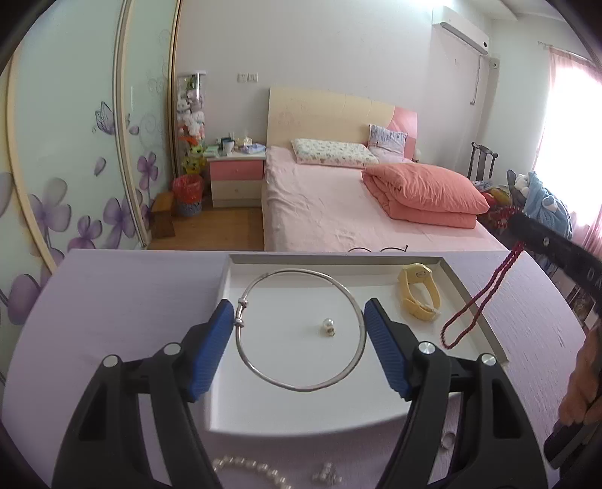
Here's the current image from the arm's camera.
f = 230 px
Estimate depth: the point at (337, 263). Approximately 0.30 meters
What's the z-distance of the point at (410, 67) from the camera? Approximately 1.58 meters
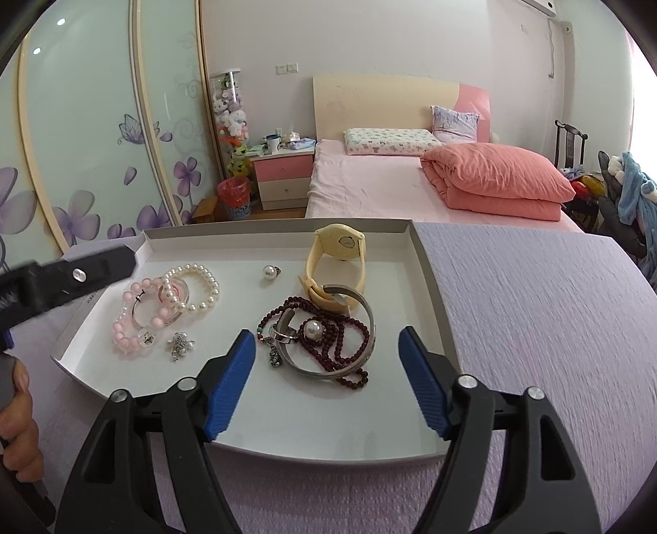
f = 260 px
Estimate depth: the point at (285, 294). Approximately 0.21 meters
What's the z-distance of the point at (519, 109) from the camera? Approximately 1.51 meters
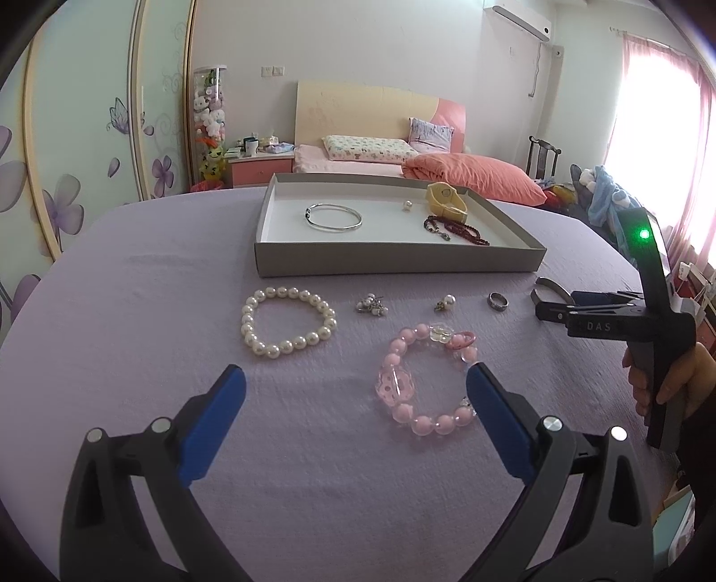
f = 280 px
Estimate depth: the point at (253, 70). Approximately 1.44 meters
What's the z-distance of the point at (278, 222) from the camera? Approximately 0.31 meters
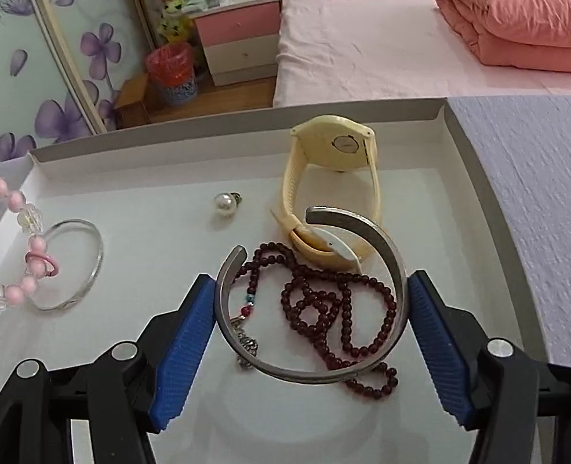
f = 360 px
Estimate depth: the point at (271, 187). Approximately 0.21 meters
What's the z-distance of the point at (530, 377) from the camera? Approximately 0.06 meters
